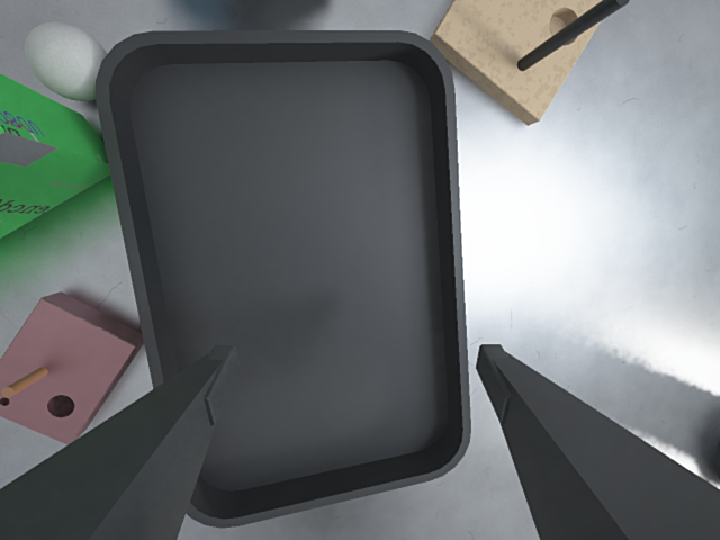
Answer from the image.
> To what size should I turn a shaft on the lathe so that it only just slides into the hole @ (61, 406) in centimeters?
1.3 cm.
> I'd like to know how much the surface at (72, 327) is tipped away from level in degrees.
0 degrees.
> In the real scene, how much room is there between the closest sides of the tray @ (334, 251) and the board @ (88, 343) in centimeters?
0.9 cm.
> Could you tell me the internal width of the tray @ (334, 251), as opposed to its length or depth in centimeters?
16.8 cm.
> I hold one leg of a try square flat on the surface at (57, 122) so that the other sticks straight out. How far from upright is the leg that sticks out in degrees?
90 degrees.
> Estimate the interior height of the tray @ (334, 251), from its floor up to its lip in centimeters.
2.2 cm.
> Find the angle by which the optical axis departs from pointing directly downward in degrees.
13 degrees.
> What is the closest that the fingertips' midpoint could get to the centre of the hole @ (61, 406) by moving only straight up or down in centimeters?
15.5 cm.
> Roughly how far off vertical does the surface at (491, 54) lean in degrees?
90 degrees.
